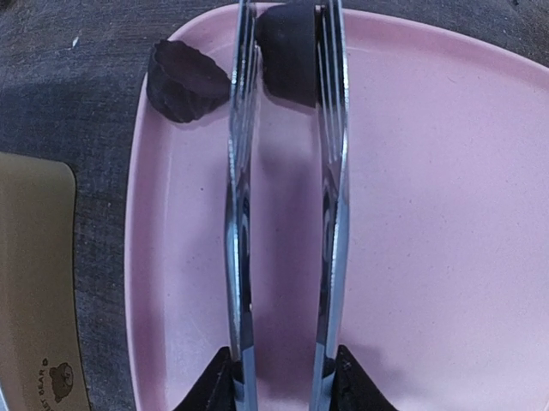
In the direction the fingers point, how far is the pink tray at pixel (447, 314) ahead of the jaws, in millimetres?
Something like 6 millimetres.
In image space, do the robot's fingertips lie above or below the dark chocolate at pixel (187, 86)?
In the picture, the robot's fingertips are below the dark chocolate at pixel (187, 86).
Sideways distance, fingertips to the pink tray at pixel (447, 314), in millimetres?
Approximately 63 millimetres right.
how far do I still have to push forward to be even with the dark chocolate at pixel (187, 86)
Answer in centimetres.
About 2.0 centimetres.
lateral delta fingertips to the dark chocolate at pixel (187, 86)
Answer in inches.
It comes to 1.1 inches left.
